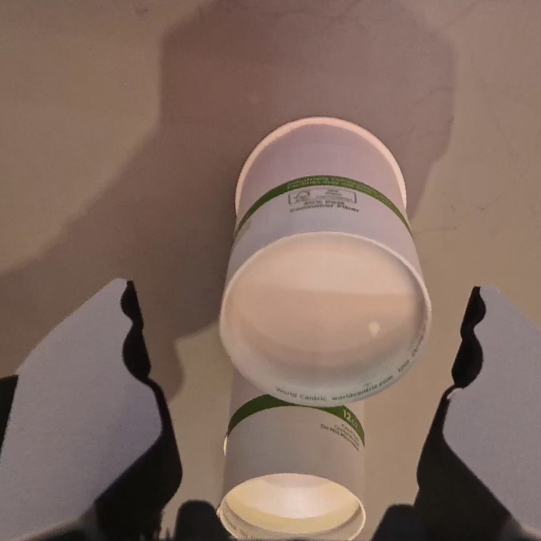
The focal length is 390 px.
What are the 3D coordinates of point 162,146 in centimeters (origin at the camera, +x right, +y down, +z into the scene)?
(-5.2, -5.9, 20.5)

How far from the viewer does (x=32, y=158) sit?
21.6 centimetres

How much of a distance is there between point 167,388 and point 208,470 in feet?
0.31

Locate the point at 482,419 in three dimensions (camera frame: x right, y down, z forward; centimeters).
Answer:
(4.1, 2.9, 7.0)

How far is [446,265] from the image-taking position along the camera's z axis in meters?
0.22

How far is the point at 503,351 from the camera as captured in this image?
87 mm

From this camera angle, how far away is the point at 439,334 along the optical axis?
0.24 meters

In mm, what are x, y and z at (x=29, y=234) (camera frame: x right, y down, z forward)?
(-133, -18, 235)

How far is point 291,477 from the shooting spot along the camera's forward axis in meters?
0.15

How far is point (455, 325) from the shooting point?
0.23 meters

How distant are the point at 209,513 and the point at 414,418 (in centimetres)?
25.7

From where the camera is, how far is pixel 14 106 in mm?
205

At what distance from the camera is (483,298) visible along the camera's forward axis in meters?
0.11

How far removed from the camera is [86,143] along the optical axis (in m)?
0.21

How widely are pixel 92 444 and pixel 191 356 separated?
20.0 centimetres

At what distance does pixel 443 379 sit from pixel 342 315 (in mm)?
183
